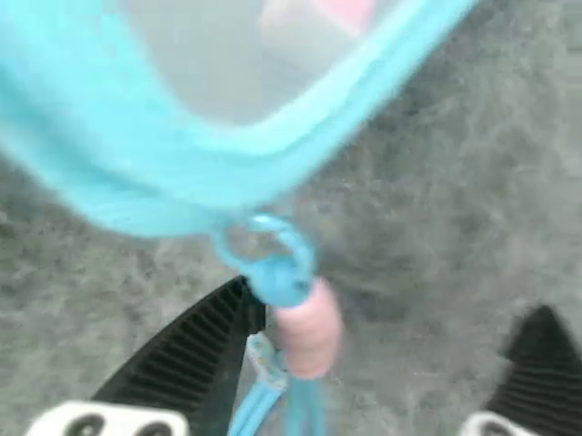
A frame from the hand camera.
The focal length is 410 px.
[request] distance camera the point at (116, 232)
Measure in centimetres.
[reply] 15.2
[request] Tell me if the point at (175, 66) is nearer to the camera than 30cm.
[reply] yes
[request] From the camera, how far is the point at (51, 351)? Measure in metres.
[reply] 0.155
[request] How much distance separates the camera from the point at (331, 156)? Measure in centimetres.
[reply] 15.8
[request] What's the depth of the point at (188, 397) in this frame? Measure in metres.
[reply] 0.081
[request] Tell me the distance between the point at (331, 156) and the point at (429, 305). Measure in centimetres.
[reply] 7.4
